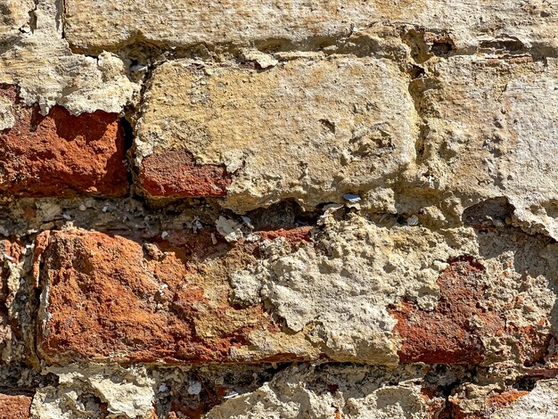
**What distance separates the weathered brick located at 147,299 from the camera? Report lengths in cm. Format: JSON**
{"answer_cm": 46.5}

